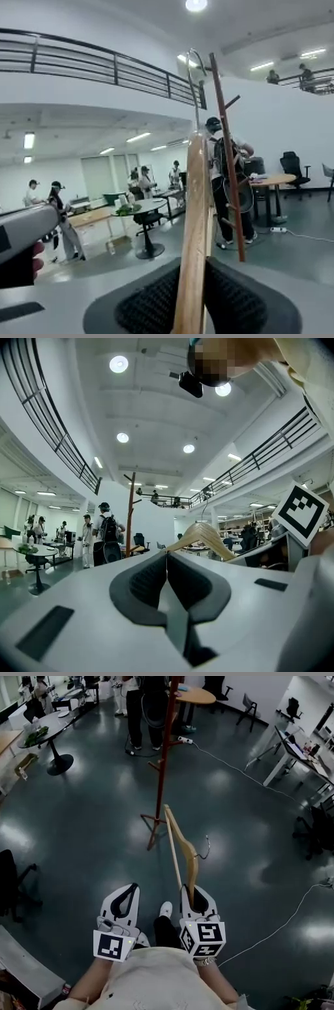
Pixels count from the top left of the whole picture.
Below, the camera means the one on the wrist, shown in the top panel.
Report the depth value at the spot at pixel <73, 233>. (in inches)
128.0 inches
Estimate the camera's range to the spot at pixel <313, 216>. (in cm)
221.5 centimeters
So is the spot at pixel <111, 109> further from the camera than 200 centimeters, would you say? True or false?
true
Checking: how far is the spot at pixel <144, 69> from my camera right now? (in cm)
384.2 centimeters
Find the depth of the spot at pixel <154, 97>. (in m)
3.860 meters
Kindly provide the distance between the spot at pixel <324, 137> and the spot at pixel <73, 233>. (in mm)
6578 millimeters
